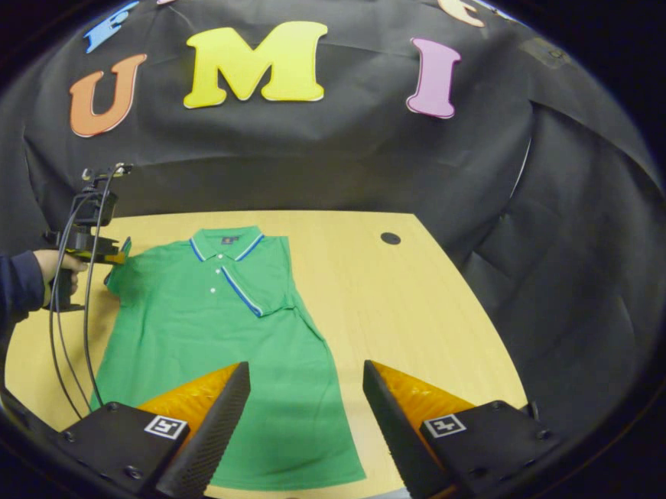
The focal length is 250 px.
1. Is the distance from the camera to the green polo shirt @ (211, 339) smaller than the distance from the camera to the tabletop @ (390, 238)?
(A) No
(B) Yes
B
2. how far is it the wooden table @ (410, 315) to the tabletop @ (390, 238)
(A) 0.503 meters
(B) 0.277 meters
B
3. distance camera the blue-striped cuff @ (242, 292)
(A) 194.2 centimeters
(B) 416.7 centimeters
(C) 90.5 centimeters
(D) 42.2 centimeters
D
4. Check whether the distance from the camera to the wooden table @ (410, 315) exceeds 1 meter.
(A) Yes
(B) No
B
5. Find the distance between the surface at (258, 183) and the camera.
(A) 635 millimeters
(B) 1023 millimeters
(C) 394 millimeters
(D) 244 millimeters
A
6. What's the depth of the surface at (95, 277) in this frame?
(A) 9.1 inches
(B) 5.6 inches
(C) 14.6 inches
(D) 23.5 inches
C
